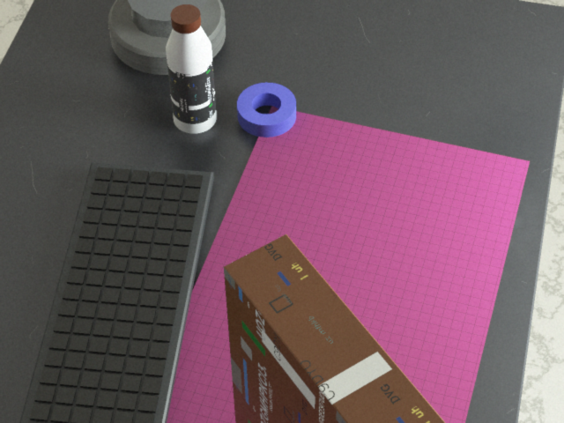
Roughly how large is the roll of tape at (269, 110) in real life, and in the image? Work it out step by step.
Physical span ≈ 6.3 cm
Edges: (237, 110), (295, 110)
Span in the image = 295 - 237 = 58 px
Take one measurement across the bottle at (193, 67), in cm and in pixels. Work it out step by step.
Physical span ≈ 4.6 cm
Edges: (168, 70), (212, 66)
Span in the image = √((212 - 168)² + (70 - 66)²) = 44 px
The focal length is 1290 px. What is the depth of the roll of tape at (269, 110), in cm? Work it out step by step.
Depth = focal length × physical span / span in the image = 1290 × 6.3 / 58 = 140.1 cm
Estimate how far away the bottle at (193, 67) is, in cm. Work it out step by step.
Depth = focal length × physical span / span in the image = 1290 × 4.6 / 44 = 134.9 cm
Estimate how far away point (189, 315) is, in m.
1.248
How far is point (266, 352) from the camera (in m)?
0.937
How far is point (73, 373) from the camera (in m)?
1.187
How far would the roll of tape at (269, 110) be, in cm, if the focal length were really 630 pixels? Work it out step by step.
Depth = focal length × physical span / span in the image = 630 × 6.3 / 58 = 68.4 cm
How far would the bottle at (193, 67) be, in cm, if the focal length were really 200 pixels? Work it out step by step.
Depth = focal length × physical span / span in the image = 200 × 4.6 / 44 = 20.9 cm
